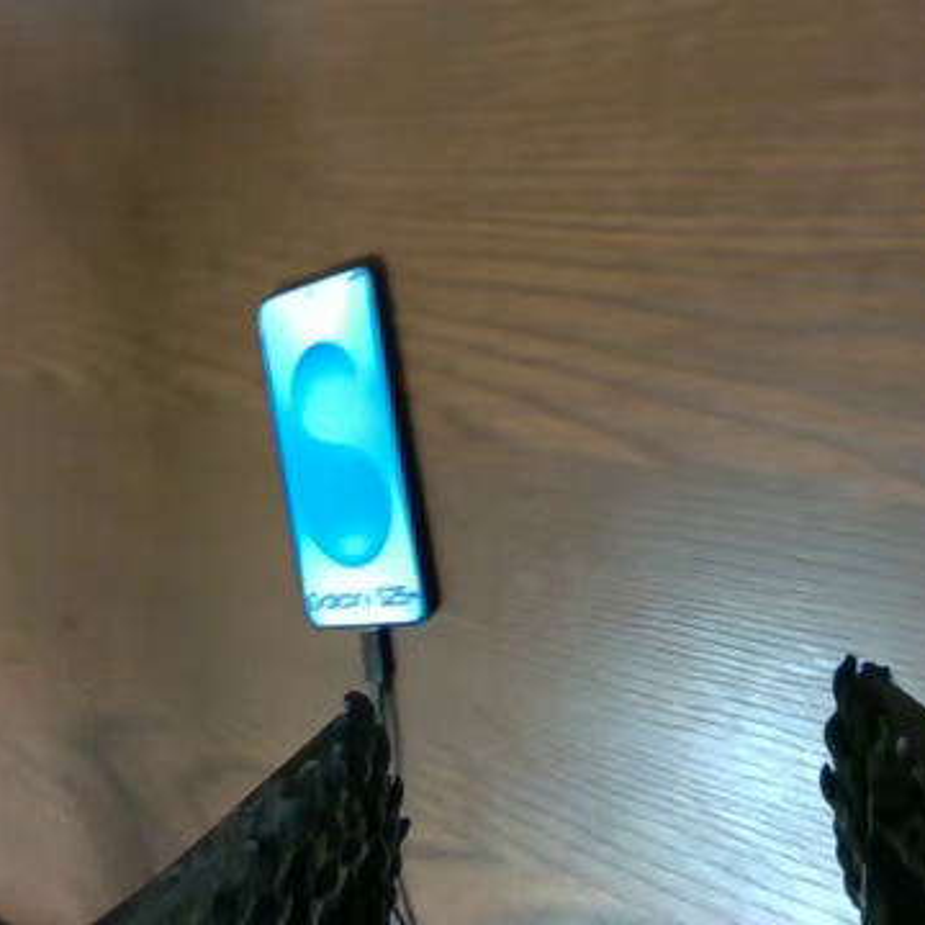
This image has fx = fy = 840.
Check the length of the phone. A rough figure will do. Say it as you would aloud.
Six inches.
